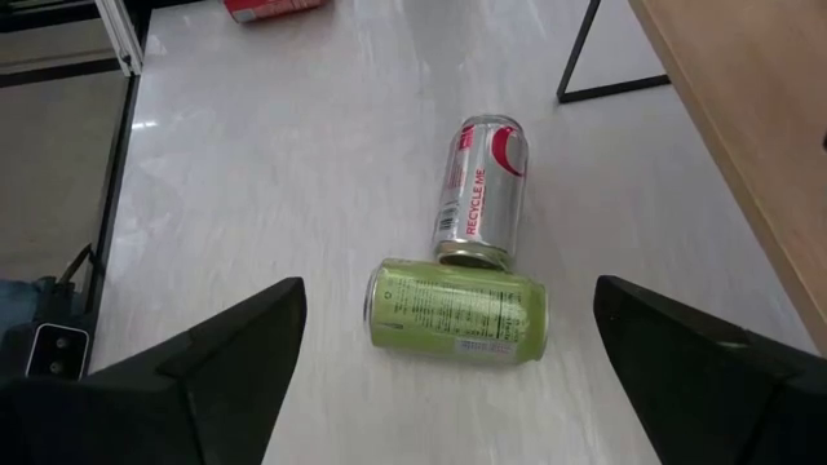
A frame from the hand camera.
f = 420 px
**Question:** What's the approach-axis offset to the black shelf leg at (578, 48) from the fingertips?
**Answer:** 28.5 centimetres.

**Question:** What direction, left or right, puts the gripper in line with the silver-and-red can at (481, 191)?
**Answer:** Right.

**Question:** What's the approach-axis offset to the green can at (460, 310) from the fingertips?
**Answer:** 14.3 centimetres.

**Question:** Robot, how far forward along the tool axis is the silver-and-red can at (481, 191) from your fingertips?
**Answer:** 20.1 centimetres.

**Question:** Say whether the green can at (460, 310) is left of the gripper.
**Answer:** No.

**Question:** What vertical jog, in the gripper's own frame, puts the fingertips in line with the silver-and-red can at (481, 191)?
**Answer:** 2.4 centimetres down.

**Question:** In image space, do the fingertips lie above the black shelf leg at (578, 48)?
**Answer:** No.

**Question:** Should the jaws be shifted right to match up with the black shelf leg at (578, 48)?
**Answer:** Yes.

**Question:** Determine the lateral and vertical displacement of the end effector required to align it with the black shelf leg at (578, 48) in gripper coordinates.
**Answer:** 12.7 centimetres right; 7.7 centimetres up.

